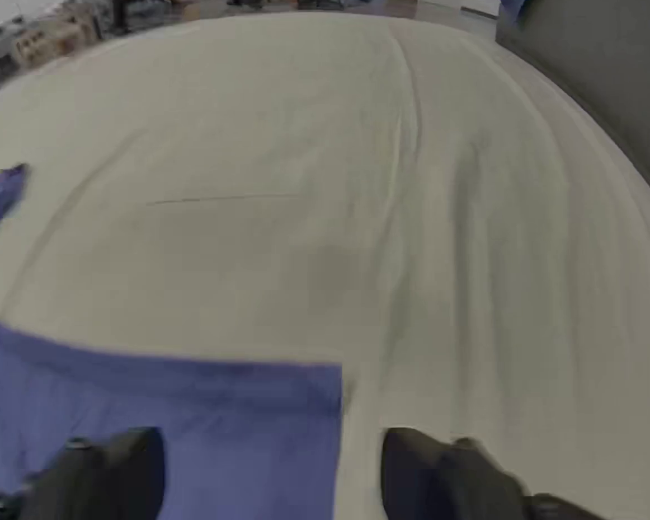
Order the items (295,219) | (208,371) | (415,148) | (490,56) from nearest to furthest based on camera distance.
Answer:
(208,371) < (295,219) < (415,148) < (490,56)

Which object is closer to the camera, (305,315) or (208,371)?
(208,371)

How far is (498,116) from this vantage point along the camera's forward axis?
0.39 meters

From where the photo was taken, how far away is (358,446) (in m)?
0.14

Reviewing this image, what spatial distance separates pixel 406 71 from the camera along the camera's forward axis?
1.511 ft

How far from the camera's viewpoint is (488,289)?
0.21 metres

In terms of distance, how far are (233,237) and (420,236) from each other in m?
0.14

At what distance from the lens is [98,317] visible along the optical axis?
175 millimetres

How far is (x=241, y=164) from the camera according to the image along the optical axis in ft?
0.91

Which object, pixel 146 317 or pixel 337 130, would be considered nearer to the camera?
pixel 146 317

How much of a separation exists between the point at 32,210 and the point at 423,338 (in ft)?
1.28

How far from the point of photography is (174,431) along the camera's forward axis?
136 mm

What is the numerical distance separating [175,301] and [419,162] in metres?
0.25

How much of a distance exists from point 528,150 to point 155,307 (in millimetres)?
432

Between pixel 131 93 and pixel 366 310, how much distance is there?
506 mm

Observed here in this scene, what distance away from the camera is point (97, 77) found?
0.51m

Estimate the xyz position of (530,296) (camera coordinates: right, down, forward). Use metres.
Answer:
(0.155, 0.023, 0.209)

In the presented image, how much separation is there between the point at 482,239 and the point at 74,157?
451mm

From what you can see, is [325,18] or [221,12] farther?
[221,12]

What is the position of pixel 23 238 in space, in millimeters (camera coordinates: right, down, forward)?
(-293, -31, 217)

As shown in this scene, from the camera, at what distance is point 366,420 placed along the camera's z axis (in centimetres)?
15.2

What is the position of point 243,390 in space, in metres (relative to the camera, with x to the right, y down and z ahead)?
(-0.042, 0.069, 0.155)

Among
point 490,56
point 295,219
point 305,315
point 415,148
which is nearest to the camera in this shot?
point 305,315
